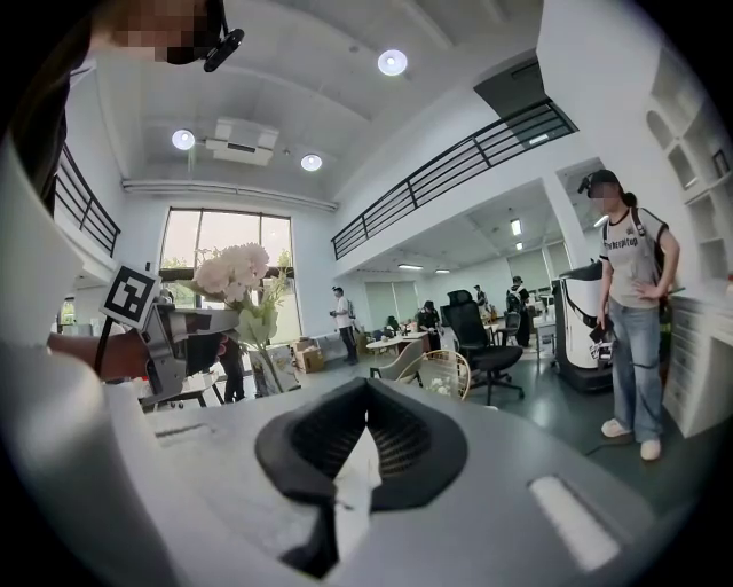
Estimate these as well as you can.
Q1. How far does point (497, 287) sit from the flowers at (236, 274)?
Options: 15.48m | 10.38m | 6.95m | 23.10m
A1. 6.95m

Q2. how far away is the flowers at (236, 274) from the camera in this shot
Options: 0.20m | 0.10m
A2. 0.20m

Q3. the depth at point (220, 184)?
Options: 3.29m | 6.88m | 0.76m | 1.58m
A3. 3.29m

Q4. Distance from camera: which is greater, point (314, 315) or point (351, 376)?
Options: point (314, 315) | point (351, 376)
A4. point (314, 315)

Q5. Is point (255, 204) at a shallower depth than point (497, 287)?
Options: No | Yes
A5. Yes

